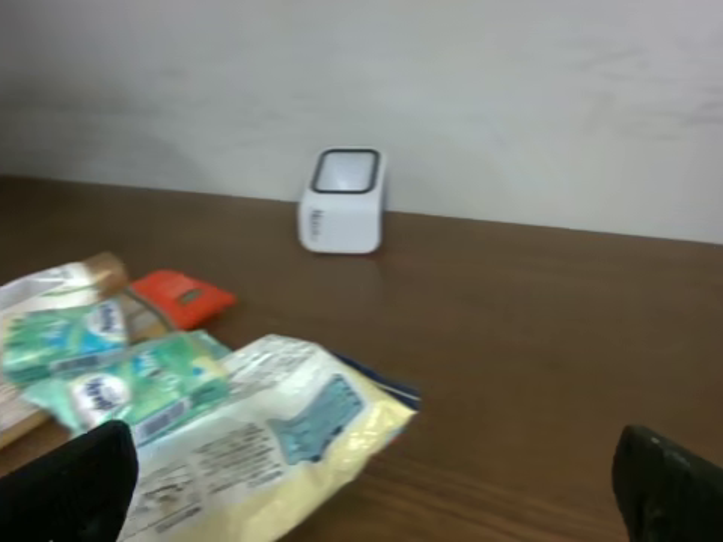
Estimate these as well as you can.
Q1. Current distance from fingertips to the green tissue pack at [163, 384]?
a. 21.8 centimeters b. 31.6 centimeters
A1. a

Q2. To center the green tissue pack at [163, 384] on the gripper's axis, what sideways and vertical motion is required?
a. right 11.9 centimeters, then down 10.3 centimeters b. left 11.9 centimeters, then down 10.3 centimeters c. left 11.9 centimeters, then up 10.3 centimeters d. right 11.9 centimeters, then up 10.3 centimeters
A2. b

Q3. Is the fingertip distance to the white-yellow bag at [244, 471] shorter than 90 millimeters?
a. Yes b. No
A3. b

